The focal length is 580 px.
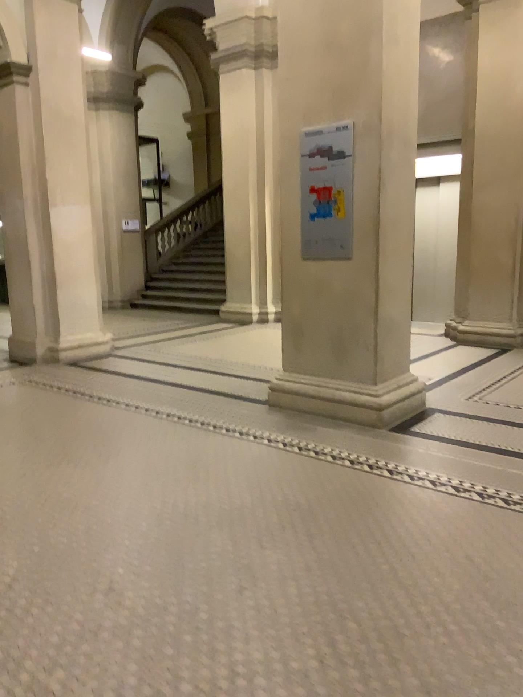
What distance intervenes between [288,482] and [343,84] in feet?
8.63

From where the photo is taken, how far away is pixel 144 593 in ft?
7.23

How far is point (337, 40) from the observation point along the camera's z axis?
3.86m

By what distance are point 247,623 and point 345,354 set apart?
8.04 feet

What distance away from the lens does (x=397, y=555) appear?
2.43 meters

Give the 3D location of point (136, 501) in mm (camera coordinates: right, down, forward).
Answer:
(-644, 831, 3008)

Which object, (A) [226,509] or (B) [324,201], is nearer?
(A) [226,509]

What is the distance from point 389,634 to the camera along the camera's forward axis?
76.3 inches

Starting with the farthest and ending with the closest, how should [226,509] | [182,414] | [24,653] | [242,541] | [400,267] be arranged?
[182,414]
[400,267]
[226,509]
[242,541]
[24,653]

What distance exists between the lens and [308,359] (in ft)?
14.5

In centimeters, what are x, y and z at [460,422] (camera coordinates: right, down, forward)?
(145, 59, 421)

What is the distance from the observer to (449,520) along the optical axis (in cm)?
272

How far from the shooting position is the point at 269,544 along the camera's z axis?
254 cm

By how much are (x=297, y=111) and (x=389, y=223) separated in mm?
1060

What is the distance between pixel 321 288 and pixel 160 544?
2292mm

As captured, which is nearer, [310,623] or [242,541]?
[310,623]

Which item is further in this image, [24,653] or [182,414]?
[182,414]

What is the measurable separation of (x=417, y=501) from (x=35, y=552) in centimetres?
182

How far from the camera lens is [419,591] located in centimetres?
217

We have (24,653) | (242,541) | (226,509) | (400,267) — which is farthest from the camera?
(400,267)

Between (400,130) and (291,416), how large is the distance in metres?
2.18

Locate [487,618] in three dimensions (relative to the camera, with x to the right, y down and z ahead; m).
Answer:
(0.79, 0.96, 2.01)

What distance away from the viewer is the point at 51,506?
299 cm
